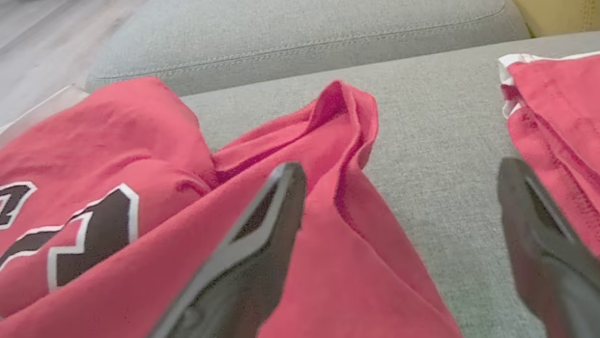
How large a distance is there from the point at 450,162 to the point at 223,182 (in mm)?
114

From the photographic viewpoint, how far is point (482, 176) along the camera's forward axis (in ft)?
0.75

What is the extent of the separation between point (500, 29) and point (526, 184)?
1.659ft

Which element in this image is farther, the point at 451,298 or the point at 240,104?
the point at 240,104

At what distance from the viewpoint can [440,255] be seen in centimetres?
19.5

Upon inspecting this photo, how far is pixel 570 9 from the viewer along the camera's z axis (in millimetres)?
484

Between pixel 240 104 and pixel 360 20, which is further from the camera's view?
pixel 360 20

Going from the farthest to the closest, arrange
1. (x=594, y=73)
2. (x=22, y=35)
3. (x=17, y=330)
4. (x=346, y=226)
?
(x=22, y=35), (x=594, y=73), (x=17, y=330), (x=346, y=226)

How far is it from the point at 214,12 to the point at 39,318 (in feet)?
1.67

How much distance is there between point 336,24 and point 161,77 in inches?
8.17

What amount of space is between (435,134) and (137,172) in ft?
0.51

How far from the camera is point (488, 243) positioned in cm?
19.3

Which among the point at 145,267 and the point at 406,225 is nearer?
the point at 145,267

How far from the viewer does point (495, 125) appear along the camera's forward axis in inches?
10.28

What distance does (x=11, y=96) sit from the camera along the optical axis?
155.8 centimetres

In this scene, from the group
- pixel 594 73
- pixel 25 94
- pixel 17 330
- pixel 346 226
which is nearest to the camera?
pixel 346 226

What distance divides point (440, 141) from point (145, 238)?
15.7 cm

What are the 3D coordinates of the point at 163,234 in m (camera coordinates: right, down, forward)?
(-0.047, 0.023, 0.184)

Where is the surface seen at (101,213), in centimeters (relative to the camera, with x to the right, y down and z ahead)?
(-7.0, 1.6, 19.1)

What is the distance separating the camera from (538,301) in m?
0.08

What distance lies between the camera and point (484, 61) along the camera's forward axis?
0.35 meters

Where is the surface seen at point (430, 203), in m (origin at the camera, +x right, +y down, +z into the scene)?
(0.062, 0.017, 0.220)

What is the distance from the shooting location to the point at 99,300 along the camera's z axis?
179 mm
